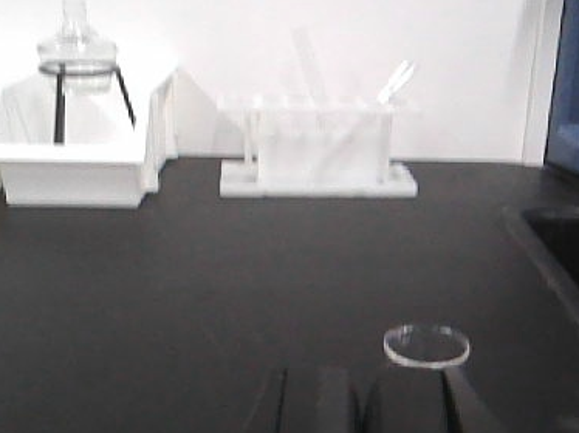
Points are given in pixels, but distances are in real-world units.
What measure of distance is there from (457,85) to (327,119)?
21.6cm

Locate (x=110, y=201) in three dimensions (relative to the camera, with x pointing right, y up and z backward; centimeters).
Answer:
(-17.6, 1.5, -79.0)

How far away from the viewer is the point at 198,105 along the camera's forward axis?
0.966 metres

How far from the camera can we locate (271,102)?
2.740ft

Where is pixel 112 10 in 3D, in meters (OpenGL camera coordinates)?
(-0.205, 0.242, -0.929)

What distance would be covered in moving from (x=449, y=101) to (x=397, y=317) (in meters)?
0.465

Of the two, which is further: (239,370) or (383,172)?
(383,172)

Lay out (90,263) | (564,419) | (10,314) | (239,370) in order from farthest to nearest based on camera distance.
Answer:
(90,263) > (10,314) > (239,370) > (564,419)

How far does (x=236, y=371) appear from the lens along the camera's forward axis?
1.624 feet

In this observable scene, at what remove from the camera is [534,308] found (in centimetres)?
57.9

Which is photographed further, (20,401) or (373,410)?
(20,401)

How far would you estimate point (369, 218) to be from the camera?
0.766 meters

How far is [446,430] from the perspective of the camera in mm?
100

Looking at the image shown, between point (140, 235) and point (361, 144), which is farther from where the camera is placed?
point (361, 144)

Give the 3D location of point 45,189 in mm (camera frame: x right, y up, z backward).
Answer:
(-236, 27, -783)

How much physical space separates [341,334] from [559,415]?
16.0 cm

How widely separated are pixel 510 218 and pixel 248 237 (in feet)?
0.878

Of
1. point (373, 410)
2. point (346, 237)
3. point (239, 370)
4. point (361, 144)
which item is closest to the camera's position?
point (373, 410)

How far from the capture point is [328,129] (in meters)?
0.833

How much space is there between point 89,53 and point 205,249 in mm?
253

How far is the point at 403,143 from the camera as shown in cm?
97.7

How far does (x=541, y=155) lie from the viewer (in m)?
0.961

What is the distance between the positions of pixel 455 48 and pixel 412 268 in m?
0.390
